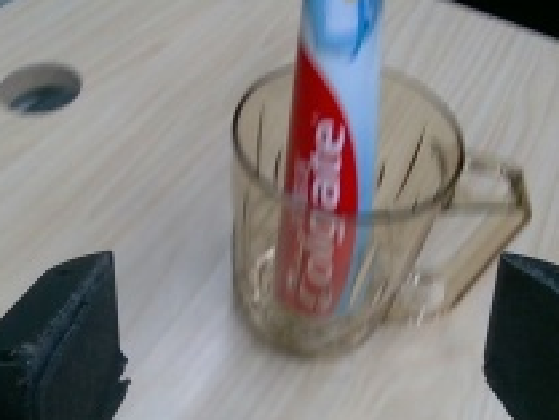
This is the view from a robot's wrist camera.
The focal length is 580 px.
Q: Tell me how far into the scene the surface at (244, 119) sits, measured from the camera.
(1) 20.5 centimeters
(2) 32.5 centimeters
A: (1) 20.5 centimeters
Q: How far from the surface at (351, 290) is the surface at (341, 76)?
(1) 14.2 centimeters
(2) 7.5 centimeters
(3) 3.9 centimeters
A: (2) 7.5 centimeters
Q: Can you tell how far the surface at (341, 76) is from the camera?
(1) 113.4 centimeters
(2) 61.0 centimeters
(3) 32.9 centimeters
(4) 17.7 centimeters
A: (4) 17.7 centimeters
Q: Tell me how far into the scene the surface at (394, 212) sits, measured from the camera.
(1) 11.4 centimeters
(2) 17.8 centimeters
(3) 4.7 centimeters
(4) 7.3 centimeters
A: (2) 17.8 centimeters
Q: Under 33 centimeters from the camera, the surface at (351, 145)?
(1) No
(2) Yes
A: (2) Yes
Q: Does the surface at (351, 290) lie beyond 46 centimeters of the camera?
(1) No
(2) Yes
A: (1) No
